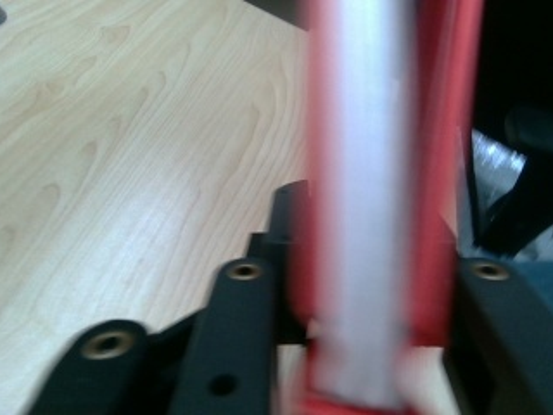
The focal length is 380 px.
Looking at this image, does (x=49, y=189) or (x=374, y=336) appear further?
(x=49, y=189)

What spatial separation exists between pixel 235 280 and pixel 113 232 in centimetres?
23.3

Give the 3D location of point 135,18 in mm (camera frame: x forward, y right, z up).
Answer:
(433, -157, 213)

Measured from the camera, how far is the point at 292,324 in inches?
3.20

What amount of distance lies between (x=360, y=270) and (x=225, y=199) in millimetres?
262

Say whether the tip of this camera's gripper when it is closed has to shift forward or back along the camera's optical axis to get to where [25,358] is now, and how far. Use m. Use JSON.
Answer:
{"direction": "forward", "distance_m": 0.113}

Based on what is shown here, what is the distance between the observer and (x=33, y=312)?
238 mm

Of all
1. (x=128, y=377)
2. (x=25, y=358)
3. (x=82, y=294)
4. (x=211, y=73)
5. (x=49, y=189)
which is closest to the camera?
(x=128, y=377)

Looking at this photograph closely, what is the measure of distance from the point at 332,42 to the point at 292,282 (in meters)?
0.051

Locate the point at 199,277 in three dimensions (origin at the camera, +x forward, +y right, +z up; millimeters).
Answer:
(280, -56, -51)

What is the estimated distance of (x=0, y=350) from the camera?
22.2 cm

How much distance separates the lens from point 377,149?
7.1 centimetres

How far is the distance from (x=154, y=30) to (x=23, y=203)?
253mm

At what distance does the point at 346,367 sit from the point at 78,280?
0.230 meters

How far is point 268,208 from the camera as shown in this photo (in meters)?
0.335

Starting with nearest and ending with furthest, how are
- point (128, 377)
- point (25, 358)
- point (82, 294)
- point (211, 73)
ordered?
point (128, 377) < point (25, 358) < point (82, 294) < point (211, 73)

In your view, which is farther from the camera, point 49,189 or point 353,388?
point 49,189

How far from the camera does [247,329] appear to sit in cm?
6.2

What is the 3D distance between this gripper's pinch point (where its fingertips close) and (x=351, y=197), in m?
0.038

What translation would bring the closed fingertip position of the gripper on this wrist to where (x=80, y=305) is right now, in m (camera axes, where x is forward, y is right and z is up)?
(0.137, -0.142, -0.060)

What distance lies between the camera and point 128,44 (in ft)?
1.329

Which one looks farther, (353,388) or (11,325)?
(11,325)

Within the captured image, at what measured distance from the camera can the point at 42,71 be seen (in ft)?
1.143

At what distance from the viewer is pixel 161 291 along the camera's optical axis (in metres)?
0.267

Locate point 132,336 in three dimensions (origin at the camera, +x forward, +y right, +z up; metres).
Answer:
(0.064, -0.024, -0.022)

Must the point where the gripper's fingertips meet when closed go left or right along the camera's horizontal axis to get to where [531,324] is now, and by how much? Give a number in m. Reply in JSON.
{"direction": "right", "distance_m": 0.024}
